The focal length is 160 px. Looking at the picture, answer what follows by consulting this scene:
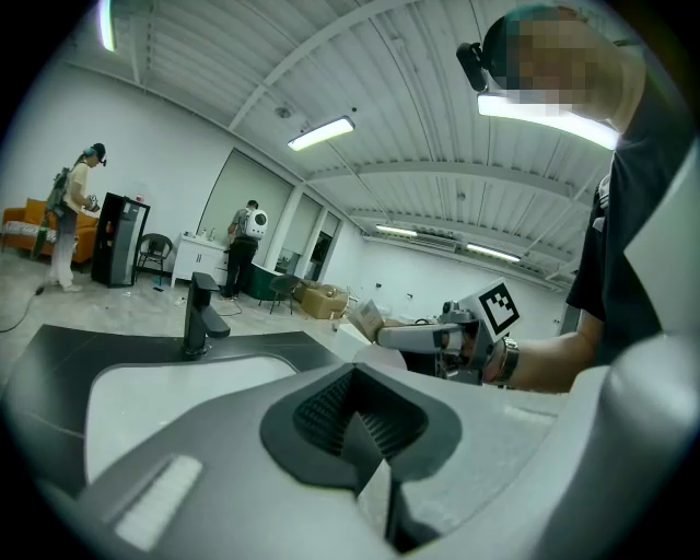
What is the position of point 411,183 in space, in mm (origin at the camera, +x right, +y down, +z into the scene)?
(1033, -1677, 2477)

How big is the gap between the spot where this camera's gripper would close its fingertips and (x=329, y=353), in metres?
0.483

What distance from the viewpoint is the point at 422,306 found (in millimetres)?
4250

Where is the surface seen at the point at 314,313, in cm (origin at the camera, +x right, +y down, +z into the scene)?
(-70.4, 61.5, 309.7)

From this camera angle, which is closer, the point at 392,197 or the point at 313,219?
the point at 392,197

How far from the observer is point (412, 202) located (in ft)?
10.087

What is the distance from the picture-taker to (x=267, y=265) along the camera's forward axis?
11.115ft

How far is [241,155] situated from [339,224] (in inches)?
115.22

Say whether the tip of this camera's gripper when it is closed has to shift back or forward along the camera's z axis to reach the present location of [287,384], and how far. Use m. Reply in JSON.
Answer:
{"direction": "back", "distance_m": 0.032}

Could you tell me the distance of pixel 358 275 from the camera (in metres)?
5.240

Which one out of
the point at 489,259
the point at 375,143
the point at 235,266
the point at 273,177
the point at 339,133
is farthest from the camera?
the point at 489,259

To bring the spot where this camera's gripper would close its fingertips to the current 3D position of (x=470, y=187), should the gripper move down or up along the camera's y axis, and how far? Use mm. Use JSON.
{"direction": "up", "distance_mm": 1453}

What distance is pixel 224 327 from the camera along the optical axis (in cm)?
24.9

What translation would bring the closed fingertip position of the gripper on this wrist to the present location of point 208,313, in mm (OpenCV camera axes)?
(-285, 9, 149)

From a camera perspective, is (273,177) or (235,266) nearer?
(235,266)

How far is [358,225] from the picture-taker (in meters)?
4.839

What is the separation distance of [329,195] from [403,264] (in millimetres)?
2733

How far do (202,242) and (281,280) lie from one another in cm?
138.0

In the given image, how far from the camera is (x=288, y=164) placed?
2.790 metres

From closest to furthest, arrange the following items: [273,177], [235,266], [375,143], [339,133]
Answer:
[339,133] < [375,143] < [235,266] < [273,177]

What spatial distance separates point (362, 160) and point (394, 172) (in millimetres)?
614

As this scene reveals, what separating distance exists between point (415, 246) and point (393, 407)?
466.2 cm

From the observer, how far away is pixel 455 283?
12.798 ft

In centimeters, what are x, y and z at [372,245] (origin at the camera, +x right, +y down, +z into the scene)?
(67.3, -113.6, 511.2)

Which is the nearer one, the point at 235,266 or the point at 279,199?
the point at 235,266

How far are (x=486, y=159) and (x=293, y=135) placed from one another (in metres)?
2.757

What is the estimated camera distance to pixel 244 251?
225.7cm
